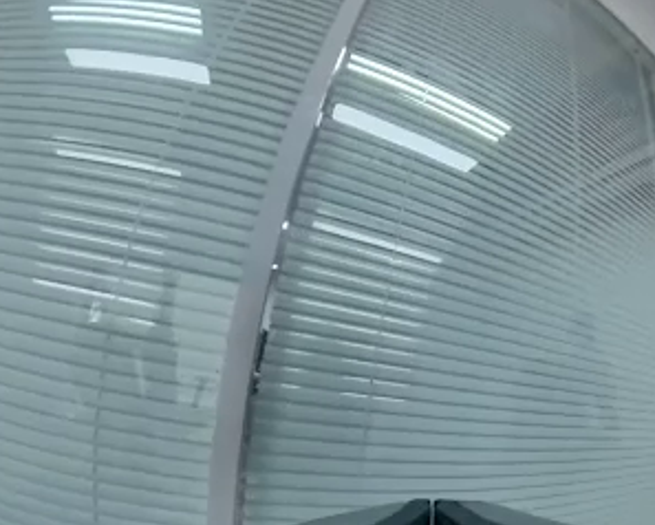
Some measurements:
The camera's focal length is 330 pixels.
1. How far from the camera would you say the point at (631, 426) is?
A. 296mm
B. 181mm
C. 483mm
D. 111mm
C
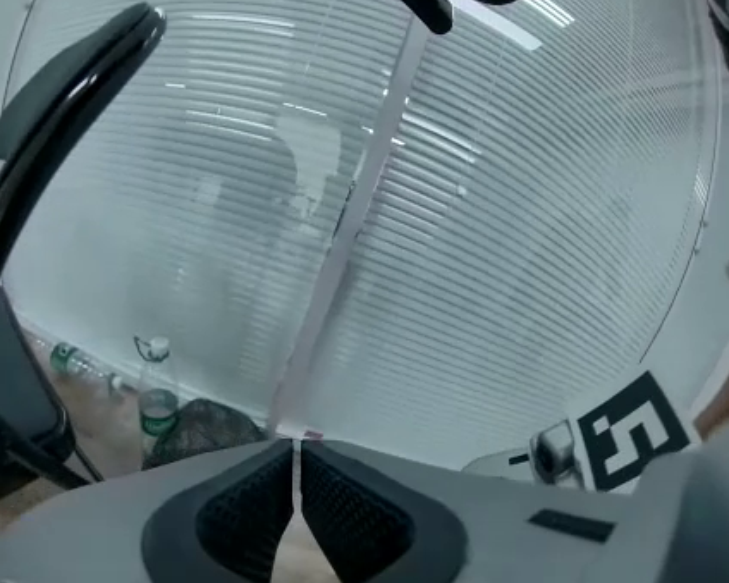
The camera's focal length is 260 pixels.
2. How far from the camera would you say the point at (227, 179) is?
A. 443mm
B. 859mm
A
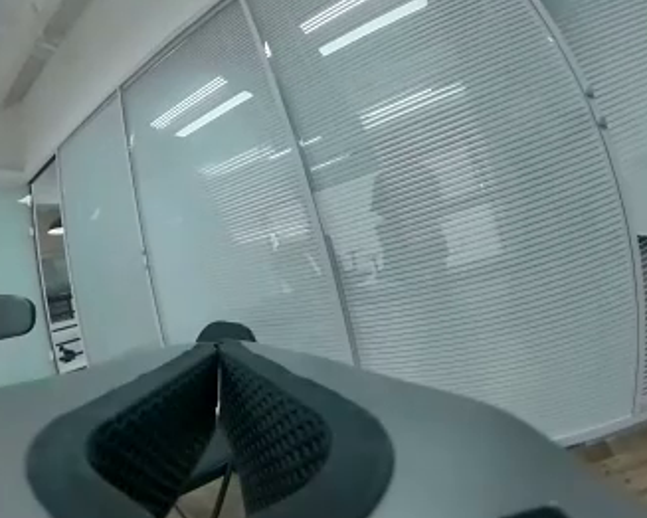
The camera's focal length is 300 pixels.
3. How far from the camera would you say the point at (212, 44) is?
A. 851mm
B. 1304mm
B
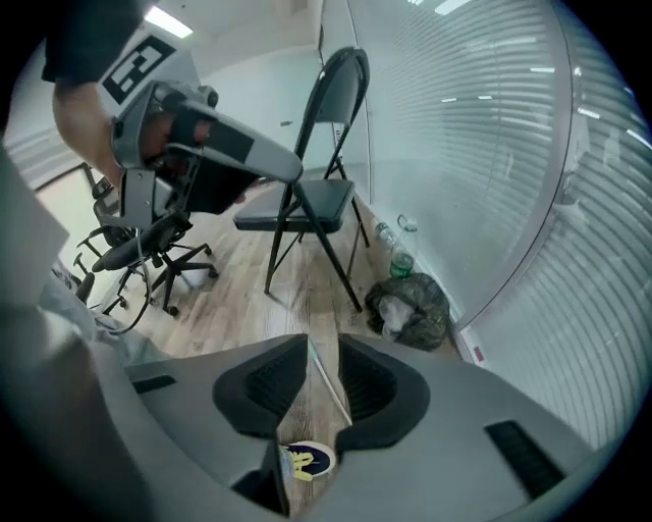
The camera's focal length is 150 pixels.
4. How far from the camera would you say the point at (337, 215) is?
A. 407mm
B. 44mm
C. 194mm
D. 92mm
A
